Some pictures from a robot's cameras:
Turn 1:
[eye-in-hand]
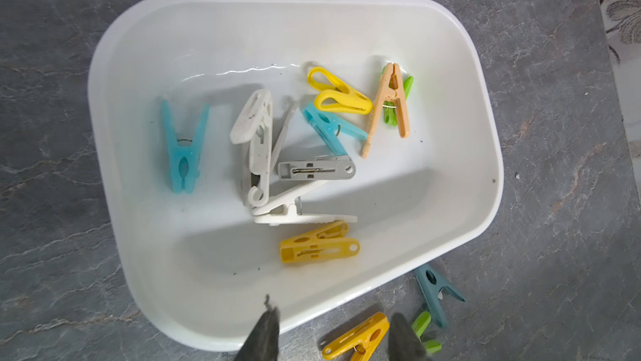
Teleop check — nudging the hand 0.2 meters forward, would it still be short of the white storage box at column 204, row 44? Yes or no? No
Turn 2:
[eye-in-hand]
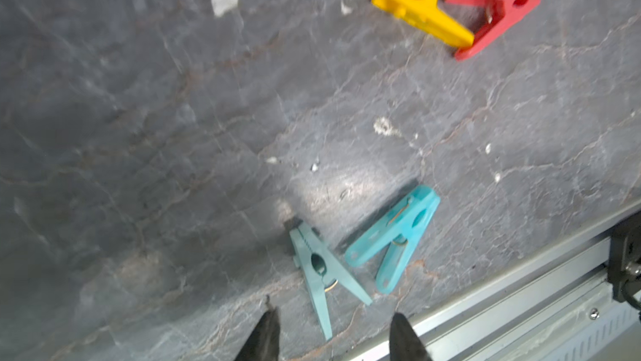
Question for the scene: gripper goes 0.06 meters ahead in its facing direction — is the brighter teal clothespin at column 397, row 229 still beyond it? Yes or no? No
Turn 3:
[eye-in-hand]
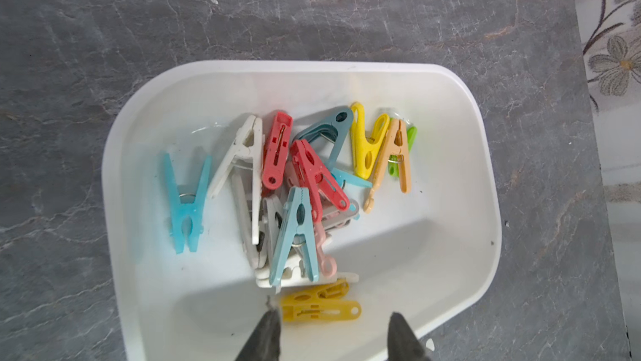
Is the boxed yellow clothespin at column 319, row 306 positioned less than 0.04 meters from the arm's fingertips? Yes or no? No
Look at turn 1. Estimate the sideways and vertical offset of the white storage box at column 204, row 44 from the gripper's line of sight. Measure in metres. Left: 0.075 meters / up: 0.071 meters
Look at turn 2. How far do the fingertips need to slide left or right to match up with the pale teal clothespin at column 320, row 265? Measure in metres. Left: 0.005 meters
